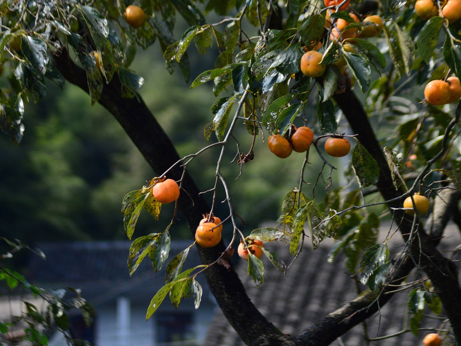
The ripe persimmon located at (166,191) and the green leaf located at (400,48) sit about 0.6 meters from each other.
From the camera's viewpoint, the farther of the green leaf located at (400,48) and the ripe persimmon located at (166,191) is the green leaf.
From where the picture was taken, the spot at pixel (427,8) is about 1.4 meters away.
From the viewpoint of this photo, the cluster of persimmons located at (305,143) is 1.3 meters away.
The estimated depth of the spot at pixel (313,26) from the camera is 1.3 meters.
